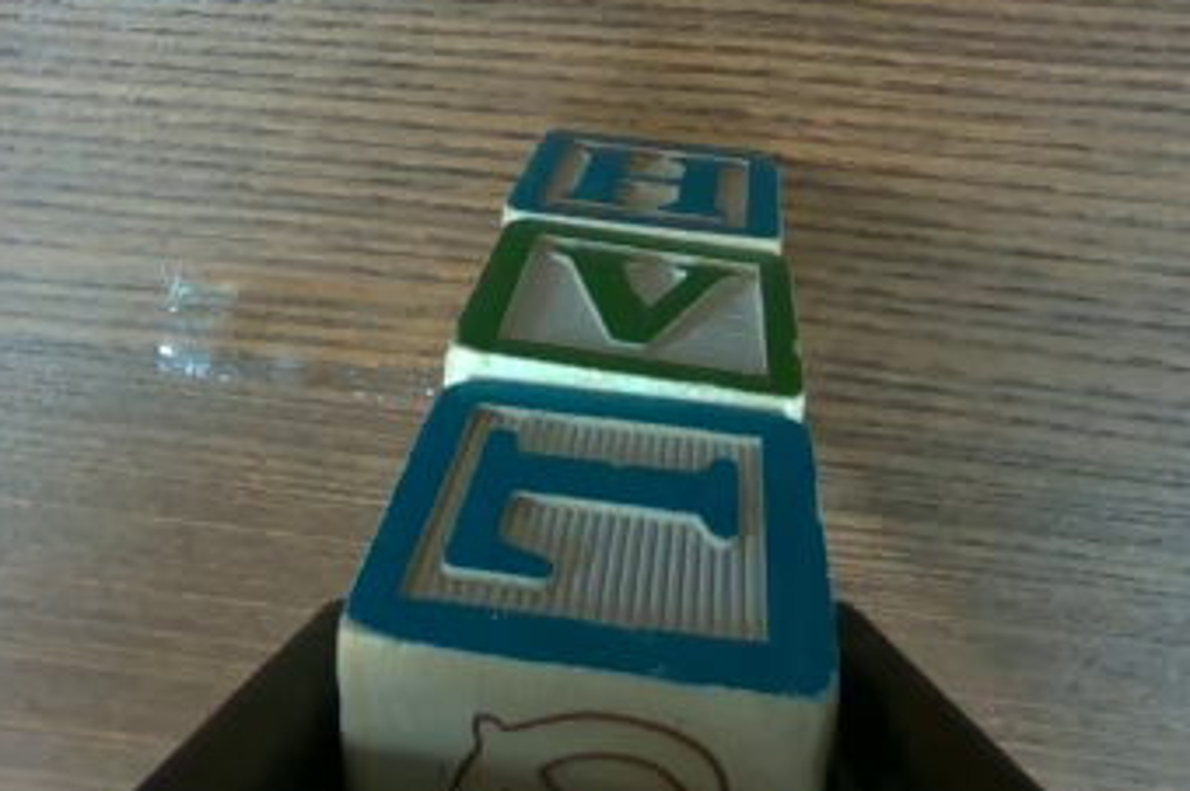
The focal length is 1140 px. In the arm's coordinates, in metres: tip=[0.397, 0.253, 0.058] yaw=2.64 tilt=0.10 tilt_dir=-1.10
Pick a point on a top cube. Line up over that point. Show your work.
Top cube: pixel (684, 190)
Spot straight below the gripper: (634, 316)
Offset right in the picture ≈ 0.006 m
Offset up in the picture ≈ 0.026 m
Picture right, in the arm's axes = (cos(yaw), sin(yaw)) = (cos(2.64), sin(2.64)) = (-0.877, 0.481)
Picture up, in the arm's axes = (-sin(yaw), cos(yaw)) = (-0.481, -0.877)
Move = offset right × picture right + offset up × picture up = 0.006 × (-0.877, 0.481) + 0.026 × (-0.481, -0.877) = (-0.018, -0.020) m
Target = tip + move = (0.397, 0.253) + (-0.018, -0.020) = (0.379, 0.233) m
Length of the move = √((-0.018)² + (-0.020)²) = 0.027 m
Already lined up (within 0.02 m)? 0.027 ≥ 0.02, so no
